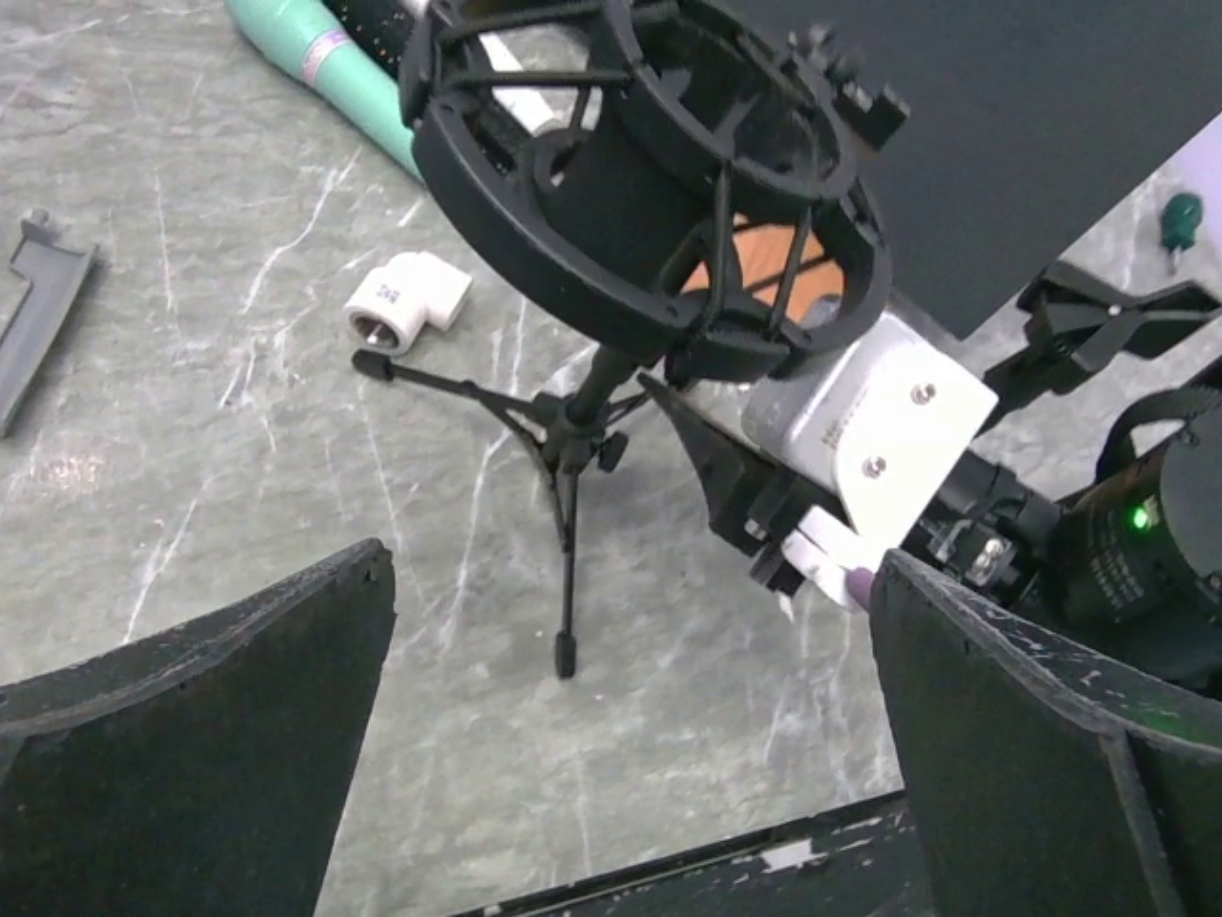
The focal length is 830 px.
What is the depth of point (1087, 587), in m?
0.219
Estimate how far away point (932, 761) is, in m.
0.115
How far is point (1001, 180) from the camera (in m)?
0.512
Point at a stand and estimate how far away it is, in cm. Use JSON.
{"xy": [571, 447], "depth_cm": 40.0}
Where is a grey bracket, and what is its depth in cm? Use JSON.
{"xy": [2, 344], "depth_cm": 37.4}
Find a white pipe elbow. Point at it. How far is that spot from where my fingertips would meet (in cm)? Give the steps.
Where the fingertips would meet: at (632, 561), depth ≈ 14.9 cm
White pipe elbow: at (403, 297), depth ≈ 42.5 cm
Ahead = object depth - fingertip depth = 42.5 - 14.9 = 27.6 cm
Right of the fingertips ≈ -12.9 cm
Down from the fingertips ≈ -10.3 cm
Straight-line distance = √(ahead² + right² + down²) = √(27.6² + (-12.9)² + (-10.3)²) = 32.2 cm
